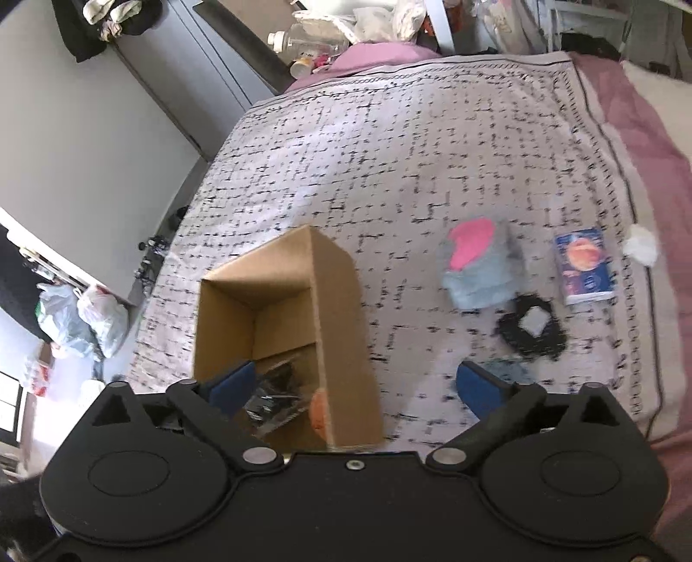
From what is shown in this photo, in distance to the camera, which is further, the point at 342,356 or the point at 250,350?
the point at 250,350

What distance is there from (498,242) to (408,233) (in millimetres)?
134

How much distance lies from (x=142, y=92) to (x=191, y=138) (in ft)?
1.356

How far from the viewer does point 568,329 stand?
0.254m

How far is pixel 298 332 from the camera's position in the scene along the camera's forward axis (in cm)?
35.0

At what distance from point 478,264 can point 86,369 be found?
1.831 m

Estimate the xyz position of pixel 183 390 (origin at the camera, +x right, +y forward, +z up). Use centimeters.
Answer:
(-5.0, 8.0, -3.0)

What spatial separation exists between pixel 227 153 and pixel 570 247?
64.7 centimetres

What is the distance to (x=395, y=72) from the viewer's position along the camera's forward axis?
21.50 inches

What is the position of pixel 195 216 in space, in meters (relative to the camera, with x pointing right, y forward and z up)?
(-0.304, 0.552, 0.130)

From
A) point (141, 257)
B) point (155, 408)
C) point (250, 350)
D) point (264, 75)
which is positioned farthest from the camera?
point (141, 257)

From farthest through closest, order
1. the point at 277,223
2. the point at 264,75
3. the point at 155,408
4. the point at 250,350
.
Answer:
the point at 264,75 → the point at 277,223 → the point at 250,350 → the point at 155,408

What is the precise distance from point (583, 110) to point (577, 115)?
0.021m

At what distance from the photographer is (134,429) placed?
5.4 cm

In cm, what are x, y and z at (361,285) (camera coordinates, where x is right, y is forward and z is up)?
(0.6, 35.1, 0.0)

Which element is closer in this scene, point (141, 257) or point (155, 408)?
point (155, 408)

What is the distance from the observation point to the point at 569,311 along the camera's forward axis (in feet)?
0.855

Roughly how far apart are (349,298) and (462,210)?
167mm

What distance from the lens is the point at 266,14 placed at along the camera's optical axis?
0.689 metres

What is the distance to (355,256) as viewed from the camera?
37.0cm

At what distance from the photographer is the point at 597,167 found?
1.001 ft

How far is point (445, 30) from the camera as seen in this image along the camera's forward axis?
576mm
